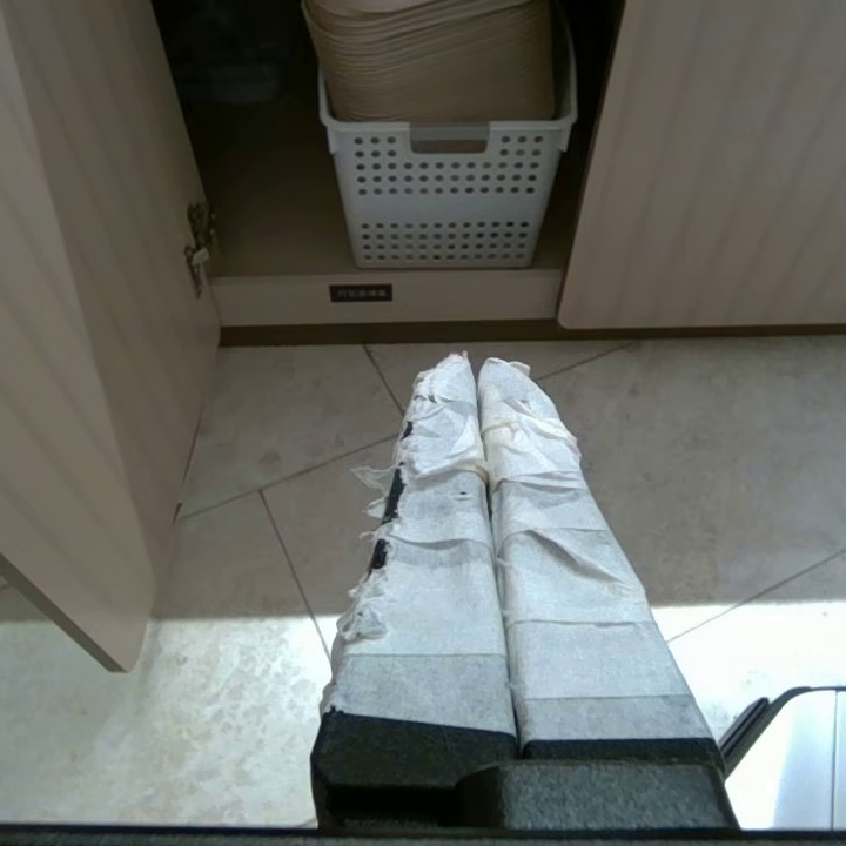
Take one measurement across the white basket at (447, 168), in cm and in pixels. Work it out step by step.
Actual size: about 23.9 cm
Endpoints: (339, 185), (563, 150)
Apparent size = sqrt((563 - 339)^2 + (185 - 150)^2) = 227 px
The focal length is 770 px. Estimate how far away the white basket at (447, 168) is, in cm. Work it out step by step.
Depth = focal length * actual size / apparent size = 770 * 23.9 / 227 = 81.1 cm
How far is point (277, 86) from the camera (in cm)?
114.3
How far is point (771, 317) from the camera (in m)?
0.899
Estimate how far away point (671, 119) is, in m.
0.681
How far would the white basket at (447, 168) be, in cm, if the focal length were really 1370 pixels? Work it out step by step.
Depth = focal length * actual size / apparent size = 1370 * 23.9 / 227 = 144.2 cm
